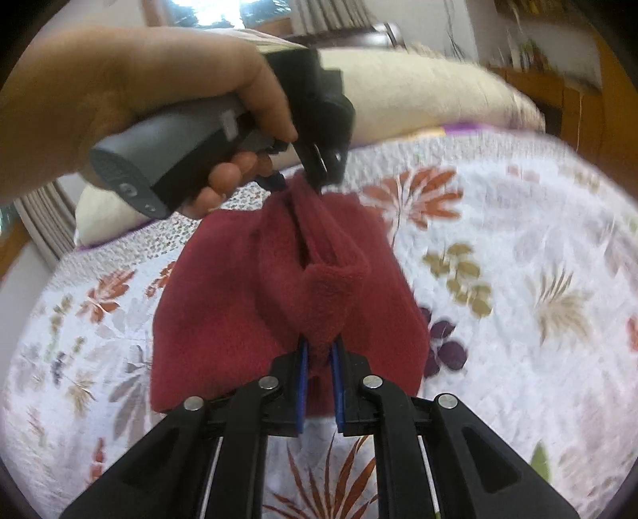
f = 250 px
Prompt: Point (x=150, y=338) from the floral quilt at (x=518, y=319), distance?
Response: 37.4 cm.

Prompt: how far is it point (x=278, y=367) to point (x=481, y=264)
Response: 19.4 cm.

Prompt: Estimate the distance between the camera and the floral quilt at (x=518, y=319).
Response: 13.4 cm.

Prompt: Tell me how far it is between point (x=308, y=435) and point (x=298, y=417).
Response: 8.7 cm.

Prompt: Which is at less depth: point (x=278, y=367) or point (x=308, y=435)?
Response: Point (x=278, y=367).

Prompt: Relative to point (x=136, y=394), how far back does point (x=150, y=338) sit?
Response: 5.6 cm.

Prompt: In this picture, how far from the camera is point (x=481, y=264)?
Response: 18.5 cm.

